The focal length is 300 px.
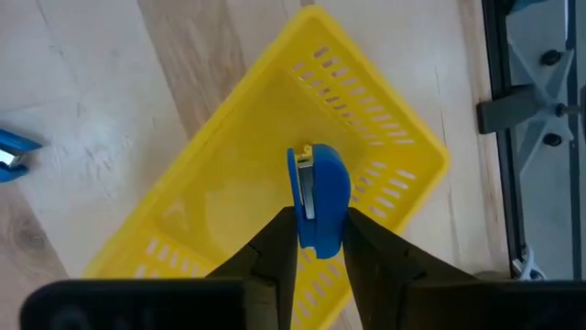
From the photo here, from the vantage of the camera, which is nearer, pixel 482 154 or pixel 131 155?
pixel 131 155

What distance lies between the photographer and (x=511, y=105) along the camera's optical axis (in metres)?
0.23

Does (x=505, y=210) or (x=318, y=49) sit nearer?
(x=318, y=49)

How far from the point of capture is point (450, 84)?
8.83 inches

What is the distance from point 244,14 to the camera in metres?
0.17

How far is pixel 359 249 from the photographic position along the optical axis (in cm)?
8.6

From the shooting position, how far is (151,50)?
0.16 meters

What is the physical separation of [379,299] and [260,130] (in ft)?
0.43

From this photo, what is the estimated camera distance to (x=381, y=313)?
7.2 centimetres

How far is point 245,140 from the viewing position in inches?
7.17

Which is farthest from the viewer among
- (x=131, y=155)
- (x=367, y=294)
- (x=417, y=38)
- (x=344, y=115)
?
(x=417, y=38)

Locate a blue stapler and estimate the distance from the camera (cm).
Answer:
(319, 203), 9.6 cm

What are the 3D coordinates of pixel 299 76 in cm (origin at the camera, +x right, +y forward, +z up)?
(0.3, 18.1, 5.6)

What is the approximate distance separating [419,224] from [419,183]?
0.280 feet

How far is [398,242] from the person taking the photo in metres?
0.08

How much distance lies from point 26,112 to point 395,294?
185 mm

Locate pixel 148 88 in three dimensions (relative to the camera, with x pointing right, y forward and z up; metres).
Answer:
(-0.080, 0.162, 0.044)

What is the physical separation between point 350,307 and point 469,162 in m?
0.15
